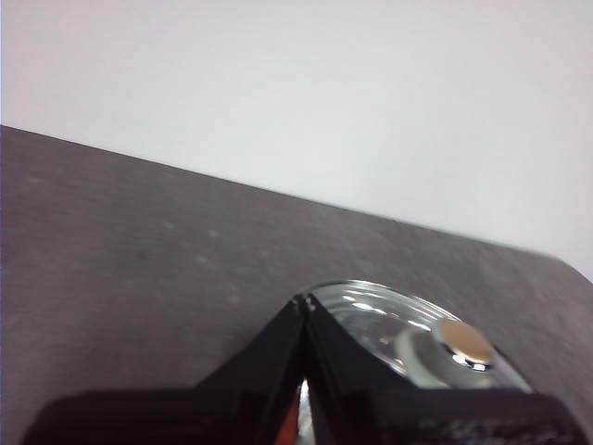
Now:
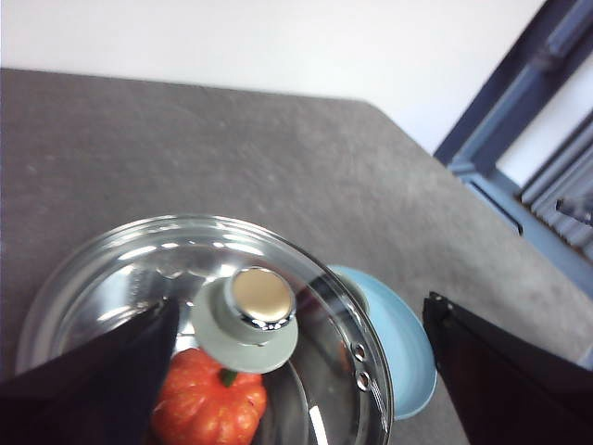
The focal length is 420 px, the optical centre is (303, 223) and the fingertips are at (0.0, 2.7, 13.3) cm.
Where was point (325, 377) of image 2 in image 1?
out of view
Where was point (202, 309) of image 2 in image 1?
[407, 348]
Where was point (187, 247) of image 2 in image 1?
[392, 318]
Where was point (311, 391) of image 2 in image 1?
out of view
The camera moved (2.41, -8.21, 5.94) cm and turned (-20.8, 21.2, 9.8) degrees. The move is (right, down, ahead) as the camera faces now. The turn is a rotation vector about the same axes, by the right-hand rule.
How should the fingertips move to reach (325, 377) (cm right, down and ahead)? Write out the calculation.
In image 1: out of view, so can't triangulate
Depth ≈ 35.1 cm
Right of the camera = (x − centre x) × depth ÷ focal length = (325 − 303) × 35.1 ÷ 420 = 1.8 cm
Down from the camera = (y − centre y) × depth ÷ focal length = (377 − 223) × 35.1 ÷ 420 = 12.9 cm
Offset = (right, down, depth) − fingertips = (1.8, 12.9, 35.1) − (0.0, 2.7, 13.3) = (1.8, 10.2, 21.8) cm
Would the fingertips close on that exact spot? no
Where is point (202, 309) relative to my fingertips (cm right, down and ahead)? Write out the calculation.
In image 1: (407, 348)
Lens distortion: small
Corrected for the turn = (407, 348) rotated by (20.8, -21.2, -9.8) degrees = (253, 185)
Parallax in y = 185 − 309 = -124 px
Pixels from centre = 185 − 223 = -38 px
Depth = (focal length × move down − pixels from centre × move ahead) ÷ parallax = (420 × (-8.21) − (-38) × 5.94) ÷ (-124) = (-3448.2 − (-225.72)) ÷ (-124) = -3222.48 ÷ (-124) = 26.0 cm
Right of the camera = (x − centre x) × depth ÷ focal length = (202 − 303) × 26.0 ÷ 420 = -6.3 cm
Down from the camera = (y − centre y) × depth ÷ focal length = (309 − 223) × 26.0 ÷ 420 = 5.3 cm
Offset = (right, down, depth) − fingertips = (-6.3, 5.3, 26.0) − (0.0, 2.7, 13.3) = (-6.3, 2.6, 12.7) cm
Would the fingertips close on that exact spot? no
